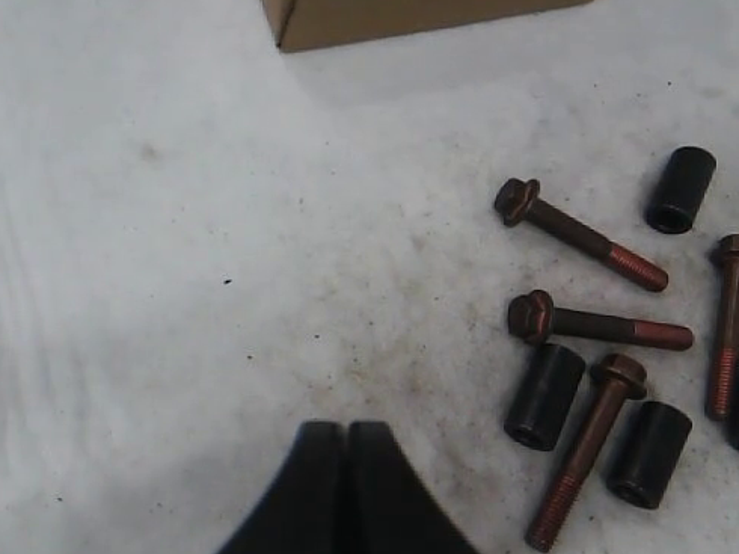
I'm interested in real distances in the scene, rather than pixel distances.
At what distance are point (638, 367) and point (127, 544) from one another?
18.1cm

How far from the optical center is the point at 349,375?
0.839 ft

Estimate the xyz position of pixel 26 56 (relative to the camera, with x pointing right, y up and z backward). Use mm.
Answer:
(-120, 77, -256)

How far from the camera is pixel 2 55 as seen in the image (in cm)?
25.4

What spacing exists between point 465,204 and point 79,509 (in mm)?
172

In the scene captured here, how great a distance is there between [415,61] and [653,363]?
0.494ft

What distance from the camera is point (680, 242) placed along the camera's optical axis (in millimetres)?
313

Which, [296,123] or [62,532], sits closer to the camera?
[62,532]

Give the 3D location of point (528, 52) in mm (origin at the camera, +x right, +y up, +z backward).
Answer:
(68, 96, -322)

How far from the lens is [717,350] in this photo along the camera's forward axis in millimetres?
297

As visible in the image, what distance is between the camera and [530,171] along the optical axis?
30.3cm

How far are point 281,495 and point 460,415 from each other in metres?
0.179

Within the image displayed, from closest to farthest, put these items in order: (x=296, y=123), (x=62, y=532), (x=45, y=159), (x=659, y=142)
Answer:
(x=62, y=532) < (x=45, y=159) < (x=296, y=123) < (x=659, y=142)

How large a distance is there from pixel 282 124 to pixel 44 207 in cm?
9.0

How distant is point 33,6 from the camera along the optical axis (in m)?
0.263

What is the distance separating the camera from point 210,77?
0.275 m

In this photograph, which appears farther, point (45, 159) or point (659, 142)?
point (659, 142)

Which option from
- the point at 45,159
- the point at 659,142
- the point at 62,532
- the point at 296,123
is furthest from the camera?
the point at 659,142

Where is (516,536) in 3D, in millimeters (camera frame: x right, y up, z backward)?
(49, -87, -256)

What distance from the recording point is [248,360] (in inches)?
9.72

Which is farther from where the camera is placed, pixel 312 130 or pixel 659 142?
pixel 659 142

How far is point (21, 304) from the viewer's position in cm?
23.1

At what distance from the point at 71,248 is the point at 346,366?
0.327 feet
